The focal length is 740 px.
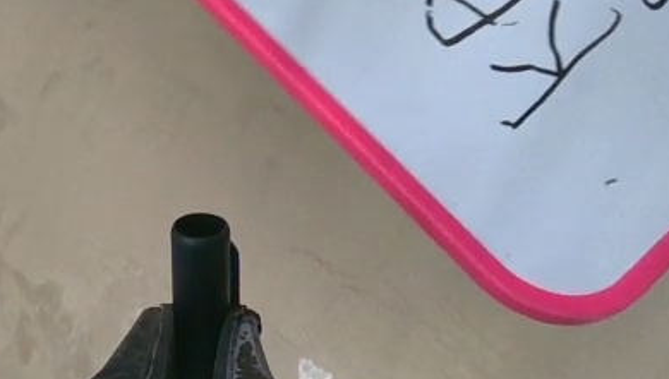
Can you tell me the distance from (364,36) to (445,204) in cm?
5.3

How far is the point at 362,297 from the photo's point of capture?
35.4cm

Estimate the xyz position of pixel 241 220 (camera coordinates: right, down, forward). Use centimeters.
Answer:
(-4.8, 1.6, 37.2)

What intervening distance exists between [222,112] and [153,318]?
25.7cm

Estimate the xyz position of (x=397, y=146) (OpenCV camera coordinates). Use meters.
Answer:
(0.015, -0.010, 0.185)

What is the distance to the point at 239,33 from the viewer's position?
0.640ft

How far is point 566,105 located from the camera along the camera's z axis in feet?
0.664

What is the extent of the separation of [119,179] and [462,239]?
26.0 centimetres

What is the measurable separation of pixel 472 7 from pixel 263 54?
0.206 ft

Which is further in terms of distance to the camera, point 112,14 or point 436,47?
point 112,14

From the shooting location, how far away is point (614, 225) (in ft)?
0.611

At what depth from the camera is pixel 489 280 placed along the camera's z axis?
17.3cm

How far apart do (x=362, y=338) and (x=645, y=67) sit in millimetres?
186

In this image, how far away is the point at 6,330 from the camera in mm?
392

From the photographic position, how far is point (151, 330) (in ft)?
0.419

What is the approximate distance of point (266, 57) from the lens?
0.192 metres

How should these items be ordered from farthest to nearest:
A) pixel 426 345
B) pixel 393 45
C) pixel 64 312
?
pixel 64 312
pixel 426 345
pixel 393 45

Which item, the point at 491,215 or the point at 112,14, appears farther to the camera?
the point at 112,14

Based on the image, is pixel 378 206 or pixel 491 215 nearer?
pixel 491 215

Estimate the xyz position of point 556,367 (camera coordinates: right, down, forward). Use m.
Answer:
(0.095, 0.078, 0.334)

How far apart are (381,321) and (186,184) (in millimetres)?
123

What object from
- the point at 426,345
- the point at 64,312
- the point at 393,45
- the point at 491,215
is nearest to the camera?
the point at 491,215

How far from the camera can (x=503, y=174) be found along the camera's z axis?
18.8 cm
